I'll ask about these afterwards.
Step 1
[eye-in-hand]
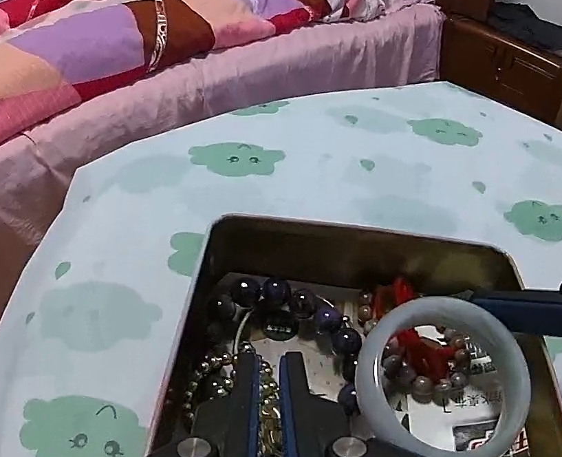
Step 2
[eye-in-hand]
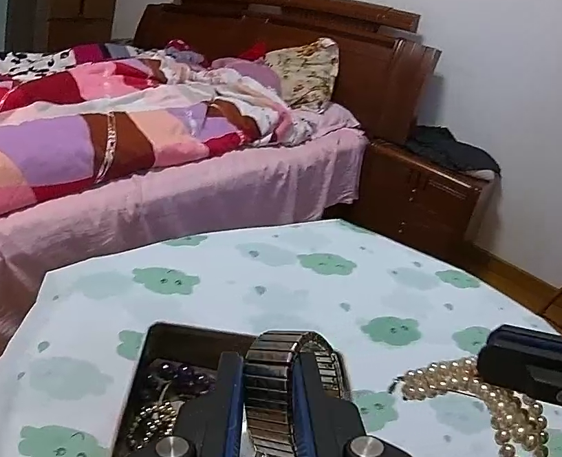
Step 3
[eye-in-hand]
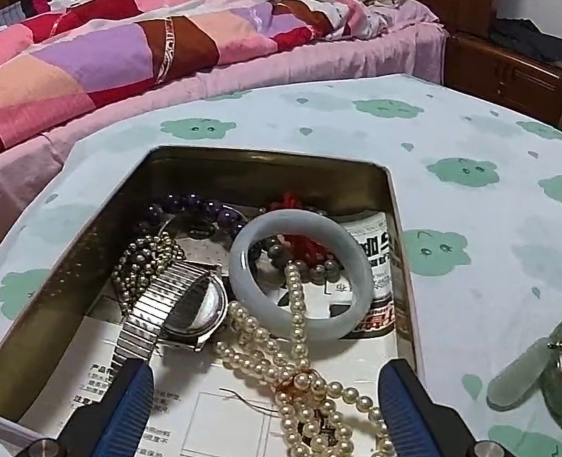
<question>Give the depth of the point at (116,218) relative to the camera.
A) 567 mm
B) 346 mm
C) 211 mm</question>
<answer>C</answer>
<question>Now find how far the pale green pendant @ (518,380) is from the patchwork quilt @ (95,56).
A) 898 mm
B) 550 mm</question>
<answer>A</answer>
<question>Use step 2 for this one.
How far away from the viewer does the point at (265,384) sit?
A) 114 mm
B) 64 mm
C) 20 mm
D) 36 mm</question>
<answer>A</answer>
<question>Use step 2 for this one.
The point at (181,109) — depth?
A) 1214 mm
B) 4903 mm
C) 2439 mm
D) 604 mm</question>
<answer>A</answer>
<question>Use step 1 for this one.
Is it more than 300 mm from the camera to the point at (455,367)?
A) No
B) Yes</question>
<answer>A</answer>
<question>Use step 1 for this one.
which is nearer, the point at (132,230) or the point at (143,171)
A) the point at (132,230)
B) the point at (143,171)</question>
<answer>A</answer>
